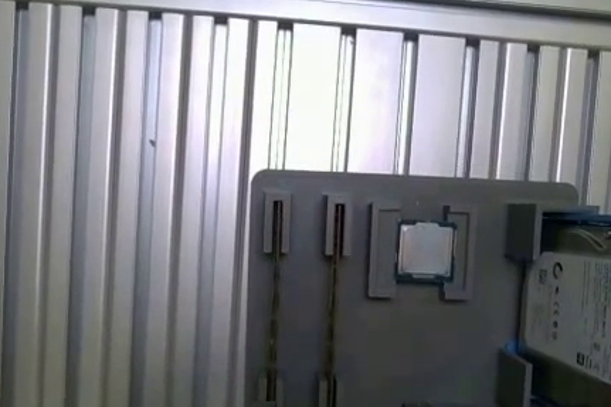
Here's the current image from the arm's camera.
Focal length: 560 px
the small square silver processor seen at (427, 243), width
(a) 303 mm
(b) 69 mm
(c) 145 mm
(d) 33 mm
d
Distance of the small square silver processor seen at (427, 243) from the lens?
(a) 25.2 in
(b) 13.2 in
b
